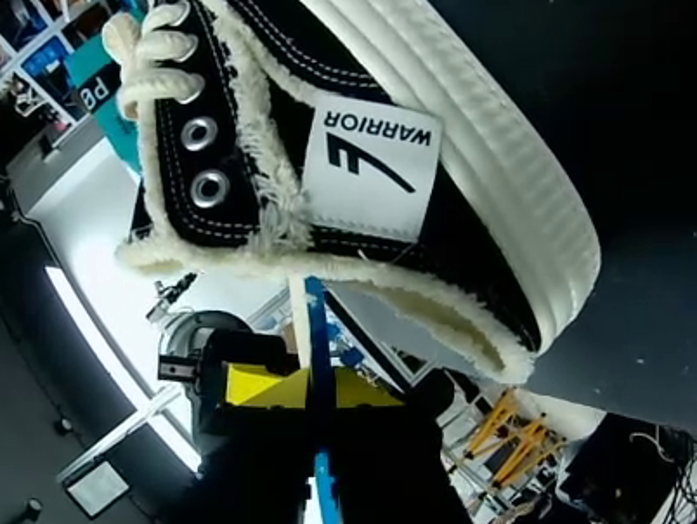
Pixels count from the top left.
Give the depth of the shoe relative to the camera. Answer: It's 9.4 centimetres away.
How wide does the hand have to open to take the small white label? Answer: Something like 3.4 centimetres.
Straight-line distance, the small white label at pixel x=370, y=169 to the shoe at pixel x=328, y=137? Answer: Just about 1.4 centimetres.
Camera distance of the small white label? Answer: Somewhere near 9.3 centimetres.
